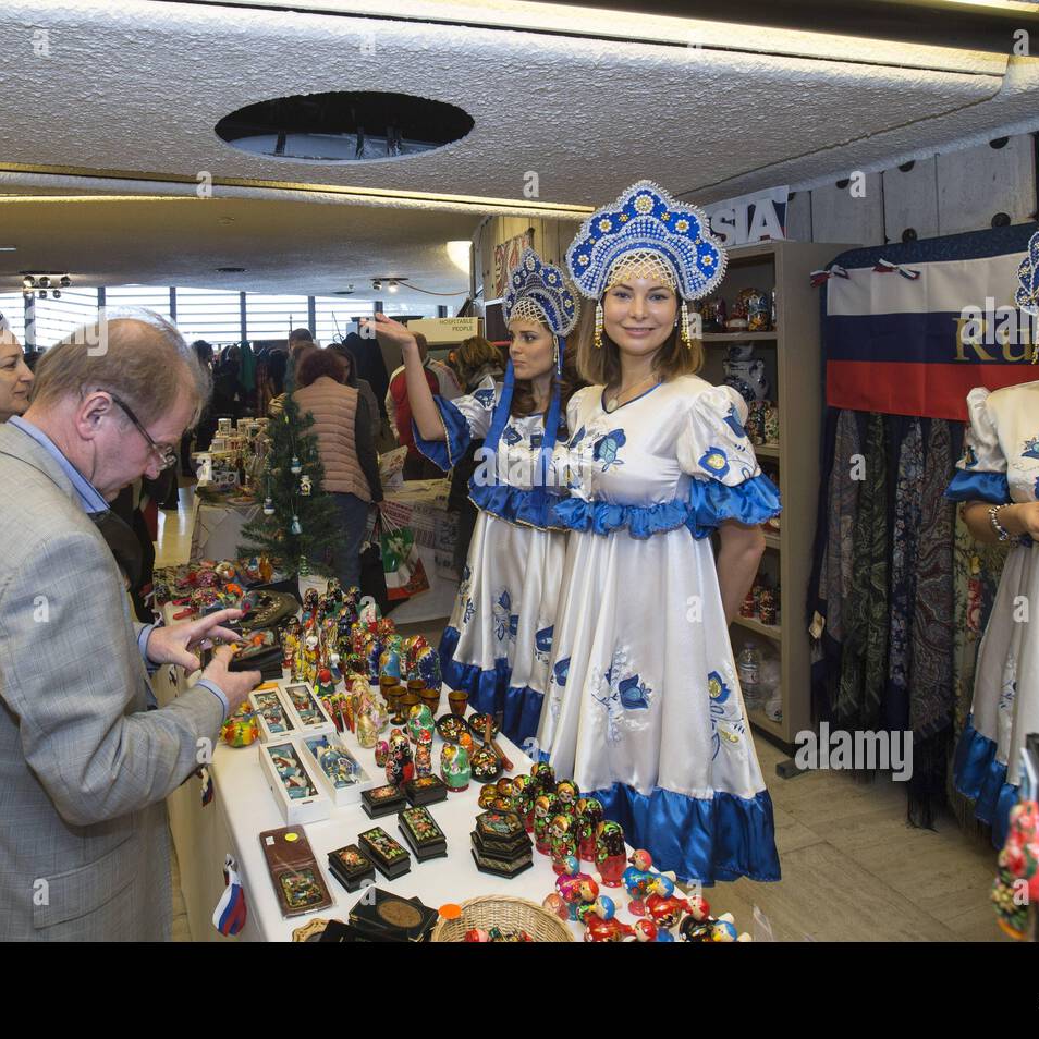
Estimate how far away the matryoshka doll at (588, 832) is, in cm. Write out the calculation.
Opposite edges: (589, 797), (589, 861)
Actual span ≈ 10.8 cm
Apparent span = 861 - 797 = 64 px
Focal length ≈ 950 px
Distance from the camera = focal length * actual span / apparent span = 950 * 10.8 / 64 = 160.3 cm
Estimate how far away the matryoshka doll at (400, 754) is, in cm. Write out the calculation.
Opposite edges: (403, 733), (397, 786)
Actual span ≈ 11.0 cm
Apparent span = sqrt((403 - 397)^2 + (786 - 733)^2) = 53 px
Distance from the camera = focal length * actual span / apparent span = 950 * 11.0 / 53 = 197.2 cm
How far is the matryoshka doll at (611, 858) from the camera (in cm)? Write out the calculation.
Opposite edges: (611, 821), (611, 887)
Actual span ≈ 11.1 cm
Apparent span = 887 - 821 = 66 px
Distance from the camera = focal length * actual span / apparent span = 950 * 11.1 / 66 = 159.8 cm
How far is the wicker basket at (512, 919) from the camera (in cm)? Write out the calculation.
Opposite edges: (431, 934), (575, 936)
Actual span ≈ 21.4 cm
Apparent span = sqrt((575 - 431)^2 + (936 - 934)^2) = 144 px
Distance from the camera = focal length * actual span / apparent span = 950 * 21.4 / 144 = 141.2 cm
